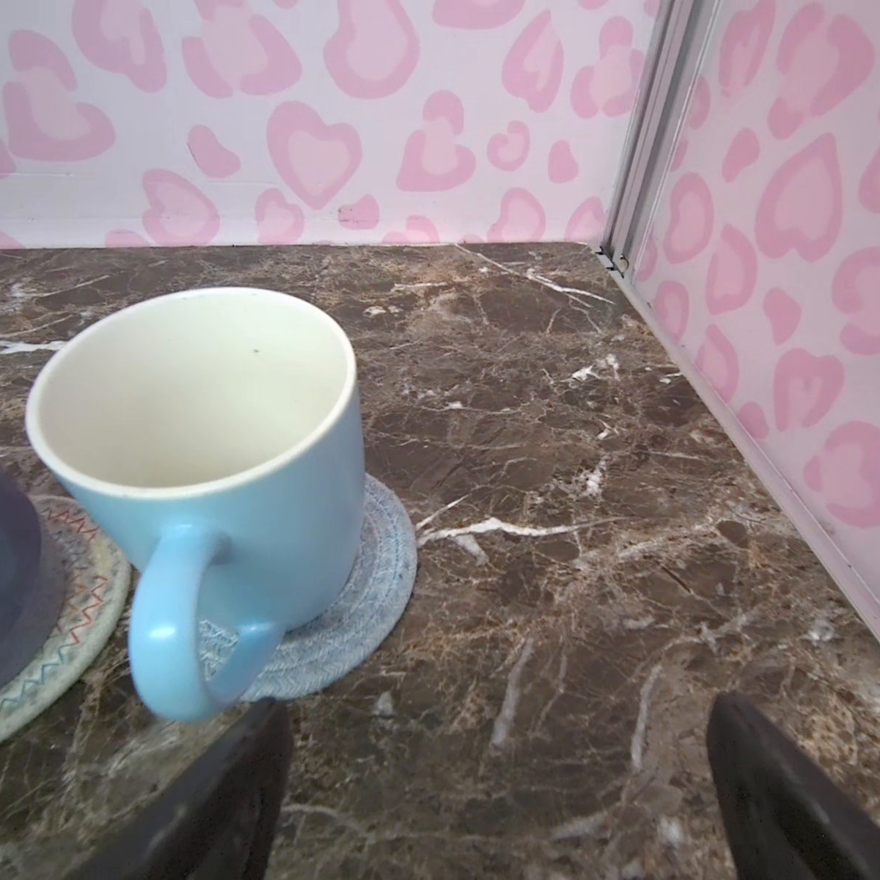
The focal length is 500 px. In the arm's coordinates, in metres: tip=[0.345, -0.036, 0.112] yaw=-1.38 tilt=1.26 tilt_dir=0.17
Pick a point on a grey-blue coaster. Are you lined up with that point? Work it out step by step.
Grey-blue coaster: at (322, 649)
Spot straight below the gripper: (466, 833)
Gap right in the image ≈ -0.059 m
Gap up in the image ≈ 0.054 m
Image right, in the arm's axes = (cos(yaw), sin(yaw)) = (cos(-1.38), sin(-1.38)) = (0.190, -0.982)
Image up, in the arm's axes = (-sin(yaw), cos(yaw)) = (0.982, 0.190)
Move = gap right · image right + gap up · image up = -0.059 · (0.190, -0.982) + 0.054 · (0.982, 0.190) = (0.042, 0.068) m
Target = tip + move = (0.345, -0.036) + (0.042, 0.068) = (0.387, 0.032) m
Distance to move = √(0.042² + 0.068²) = 0.080 m
Lined up (within 0.02 m)? 0.080 ≥ 0.02, so no
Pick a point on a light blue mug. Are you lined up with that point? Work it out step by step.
Light blue mug: at (195, 408)
Spot straight below the gripper: (466, 833)
Gap right in the image ≈ -0.107 m
Gap up in the image ≈ 0.106 m
Image right, in the arm's axes = (cos(yaw), sin(yaw)) = (cos(-1.38), sin(-1.38)) = (0.190, -0.982)
Image up, in the arm's axes = (-sin(yaw), cos(yaw)) = (0.982, 0.190)
Move = gap right · image right + gap up · image up = -0.107 · (0.190, -0.982) + 0.106 · (0.982, 0.190) = (0.084, 0.125) m
Target = tip + move = (0.345, -0.036) + (0.084, 0.125) = (0.429, 0.089) m
Distance to move = √(0.084² + 0.125²) = 0.151 m
Lined up (within 0.02 m)? 0.151 ≥ 0.02, so no
